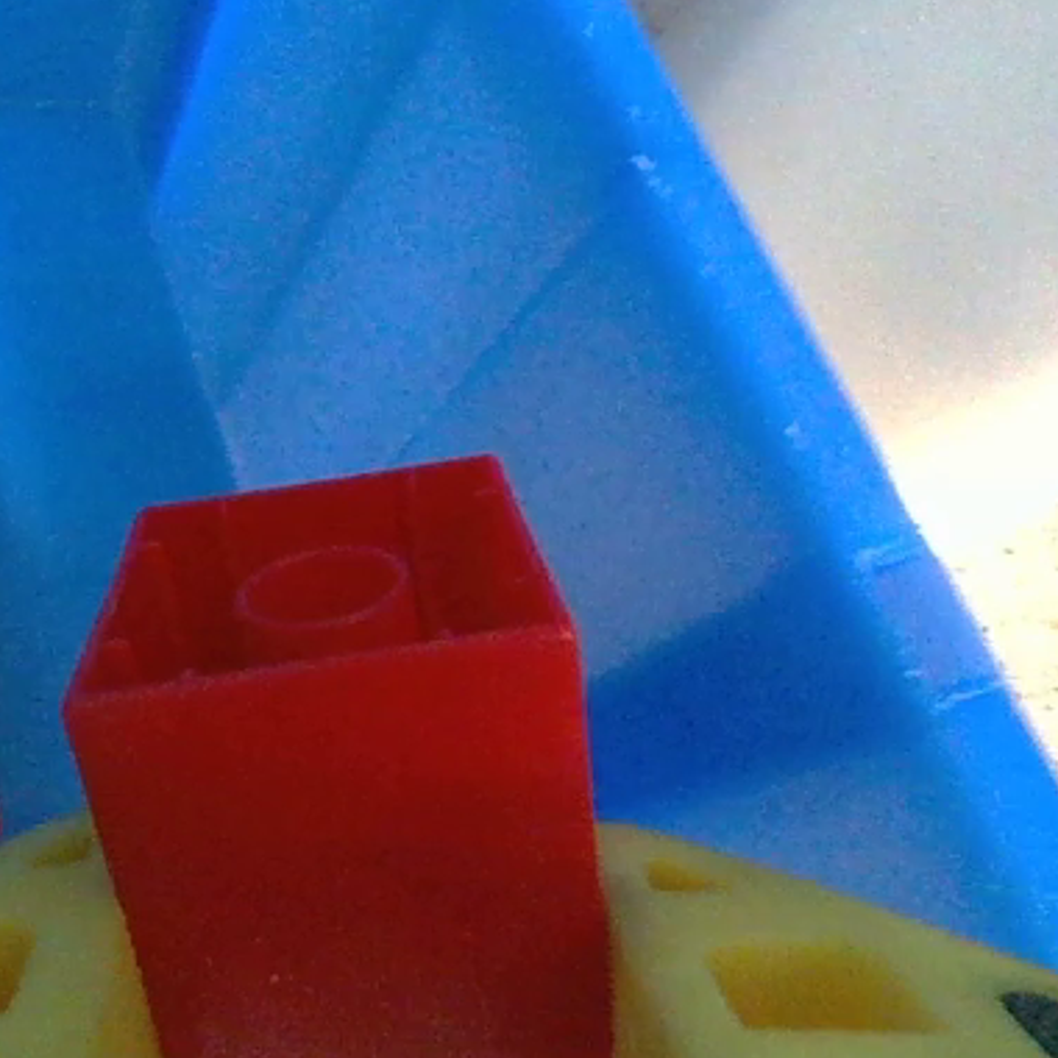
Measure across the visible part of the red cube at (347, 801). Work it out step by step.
True span ~ 3.1 cm
Edges: (102, 840), (589, 763)
Apparent span = sqrt((589 - 102)**2 + (840 - 763)**2) = 493 px
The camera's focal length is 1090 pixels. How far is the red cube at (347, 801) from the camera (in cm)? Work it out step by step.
Depth = focal length * true span / apparent span = 1090 * 3.1 / 493 = 6.9 cm
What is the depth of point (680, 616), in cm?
10.3
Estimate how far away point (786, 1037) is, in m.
0.058
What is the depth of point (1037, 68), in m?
0.161
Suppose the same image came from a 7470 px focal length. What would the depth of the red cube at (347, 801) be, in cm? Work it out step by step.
Depth = focal length * true span / apparent span = 7470 * 3.1 / 493 = 47.0 cm
